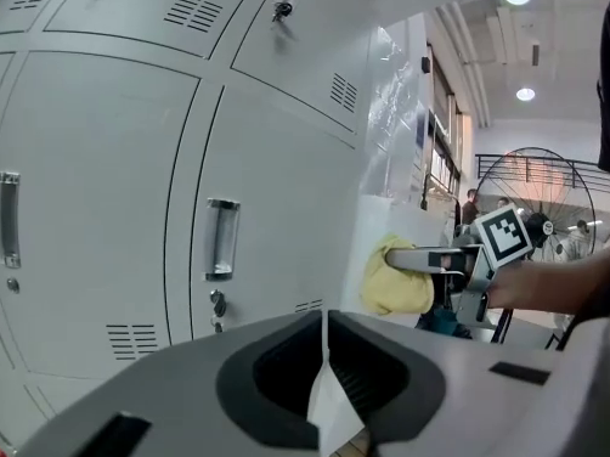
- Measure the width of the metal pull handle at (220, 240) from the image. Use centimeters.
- roughly 4.1 centimeters
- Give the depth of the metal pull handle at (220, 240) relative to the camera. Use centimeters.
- roughly 22.3 centimeters
